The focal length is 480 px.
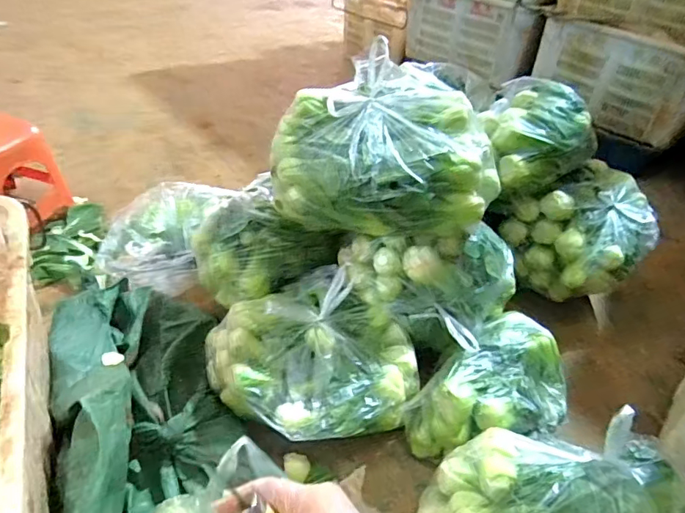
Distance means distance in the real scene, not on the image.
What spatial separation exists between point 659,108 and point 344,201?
4.744 feet

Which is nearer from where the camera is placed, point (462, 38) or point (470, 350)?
point (470, 350)

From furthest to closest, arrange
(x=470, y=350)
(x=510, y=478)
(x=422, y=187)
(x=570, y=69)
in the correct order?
(x=570, y=69) → (x=470, y=350) → (x=422, y=187) → (x=510, y=478)

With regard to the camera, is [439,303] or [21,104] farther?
[21,104]

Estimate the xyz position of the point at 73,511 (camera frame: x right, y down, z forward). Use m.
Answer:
(-0.327, 0.311, 0.586)

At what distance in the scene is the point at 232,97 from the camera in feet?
7.785

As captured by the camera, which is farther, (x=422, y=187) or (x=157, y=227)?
(x=157, y=227)

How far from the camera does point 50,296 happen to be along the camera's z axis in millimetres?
1089

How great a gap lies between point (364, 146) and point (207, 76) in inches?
74.99

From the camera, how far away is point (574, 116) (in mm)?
1046

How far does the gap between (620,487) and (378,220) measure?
50.4 centimetres

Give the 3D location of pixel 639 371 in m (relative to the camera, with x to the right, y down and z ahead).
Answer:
(0.691, 0.269, 1.124)

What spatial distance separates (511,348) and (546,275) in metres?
0.333

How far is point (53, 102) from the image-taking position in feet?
5.927

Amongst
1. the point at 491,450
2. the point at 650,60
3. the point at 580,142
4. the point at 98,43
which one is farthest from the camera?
the point at 98,43

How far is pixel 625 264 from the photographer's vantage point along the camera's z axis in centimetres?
111.9

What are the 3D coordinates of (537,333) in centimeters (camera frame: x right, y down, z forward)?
(38.1, 14.9, 94.0)

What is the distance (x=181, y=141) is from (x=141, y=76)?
0.783m

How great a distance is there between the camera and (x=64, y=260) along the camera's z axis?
1.156m

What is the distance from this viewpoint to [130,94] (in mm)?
1916

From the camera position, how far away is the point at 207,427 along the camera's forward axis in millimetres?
838

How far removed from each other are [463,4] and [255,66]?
44.82 inches

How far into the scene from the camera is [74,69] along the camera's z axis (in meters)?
2.219
